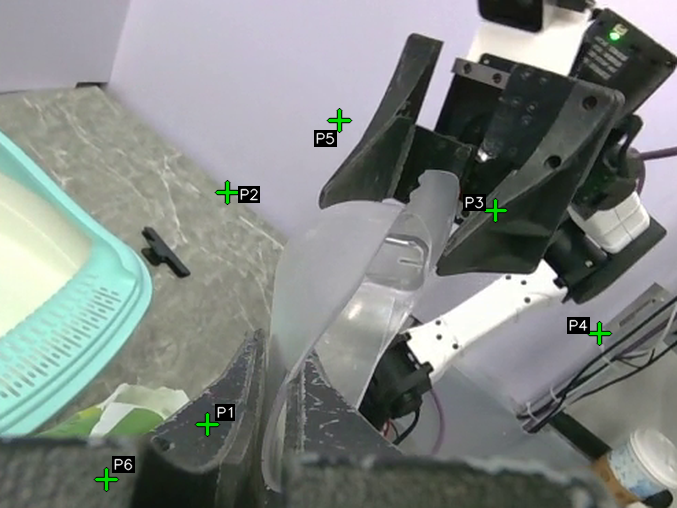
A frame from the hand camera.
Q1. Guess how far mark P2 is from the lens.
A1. about 97.6 cm

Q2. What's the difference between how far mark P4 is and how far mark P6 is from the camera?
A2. about 82.9 cm

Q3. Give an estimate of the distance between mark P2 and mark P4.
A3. about 66.9 cm

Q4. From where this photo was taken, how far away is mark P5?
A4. about 89.9 cm

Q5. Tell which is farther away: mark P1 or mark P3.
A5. mark P3

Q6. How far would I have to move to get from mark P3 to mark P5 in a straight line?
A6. about 66.3 cm

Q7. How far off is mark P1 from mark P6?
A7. about 5.4 cm

